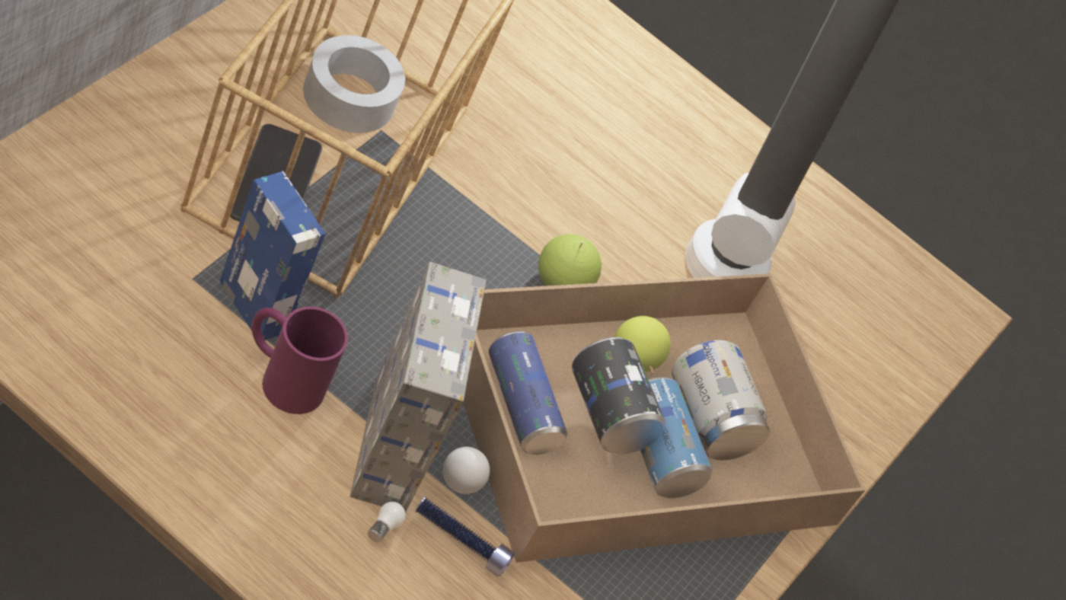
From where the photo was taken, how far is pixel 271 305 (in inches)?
88.58

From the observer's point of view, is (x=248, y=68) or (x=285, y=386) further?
(x=248, y=68)

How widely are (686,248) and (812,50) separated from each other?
1.180 ft

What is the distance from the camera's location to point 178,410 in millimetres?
2213

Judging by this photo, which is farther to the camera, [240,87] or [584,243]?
[584,243]

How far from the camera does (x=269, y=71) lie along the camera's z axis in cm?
254.6

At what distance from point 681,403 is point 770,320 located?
208mm

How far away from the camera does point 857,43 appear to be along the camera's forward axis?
7.424ft

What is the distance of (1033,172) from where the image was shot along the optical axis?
152.82 inches

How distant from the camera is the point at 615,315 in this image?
97.13 inches

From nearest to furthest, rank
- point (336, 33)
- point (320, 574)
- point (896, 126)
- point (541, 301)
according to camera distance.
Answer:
1. point (320, 574)
2. point (541, 301)
3. point (336, 33)
4. point (896, 126)

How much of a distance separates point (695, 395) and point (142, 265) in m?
0.63

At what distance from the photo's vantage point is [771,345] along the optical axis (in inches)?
98.47

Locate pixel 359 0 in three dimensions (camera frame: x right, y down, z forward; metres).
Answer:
(-0.218, -0.376, 2.669)

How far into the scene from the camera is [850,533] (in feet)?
10.60

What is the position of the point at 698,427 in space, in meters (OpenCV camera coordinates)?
(0.184, 0.142, 2.365)

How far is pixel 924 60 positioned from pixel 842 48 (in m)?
1.76
